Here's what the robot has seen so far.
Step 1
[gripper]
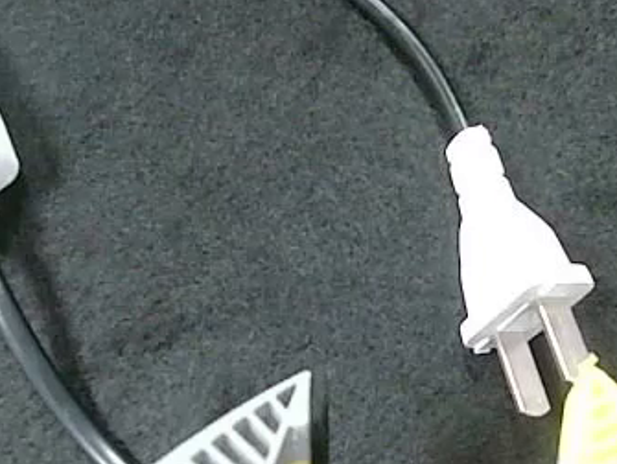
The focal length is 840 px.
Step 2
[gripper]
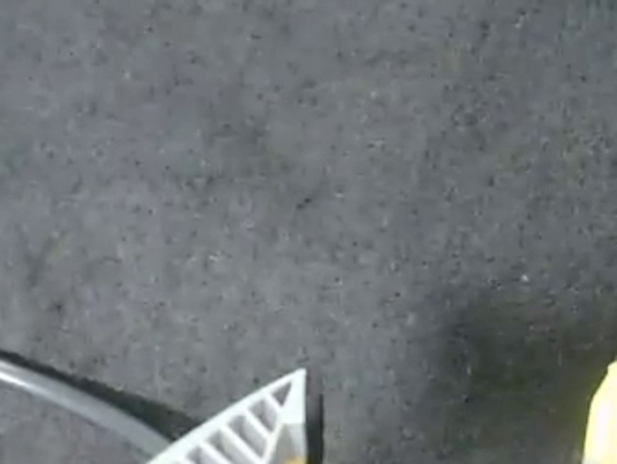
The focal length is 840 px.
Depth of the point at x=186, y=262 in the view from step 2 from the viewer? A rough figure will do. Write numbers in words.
Sixteen centimetres.
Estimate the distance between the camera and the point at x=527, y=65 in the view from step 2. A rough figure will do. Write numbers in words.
Fourteen centimetres.
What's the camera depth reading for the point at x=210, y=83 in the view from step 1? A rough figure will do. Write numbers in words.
Eighteen centimetres.
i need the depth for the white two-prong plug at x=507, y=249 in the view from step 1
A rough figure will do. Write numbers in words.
Fourteen centimetres.
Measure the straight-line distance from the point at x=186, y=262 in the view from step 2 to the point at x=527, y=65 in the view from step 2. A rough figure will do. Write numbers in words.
Seven centimetres.
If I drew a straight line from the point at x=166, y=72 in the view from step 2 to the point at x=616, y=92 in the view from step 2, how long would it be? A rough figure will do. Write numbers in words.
Eight centimetres.
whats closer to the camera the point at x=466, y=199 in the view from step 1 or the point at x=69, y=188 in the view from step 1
The point at x=466, y=199 in the view from step 1.
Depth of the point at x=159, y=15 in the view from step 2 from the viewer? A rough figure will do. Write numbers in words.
Sixteen centimetres.
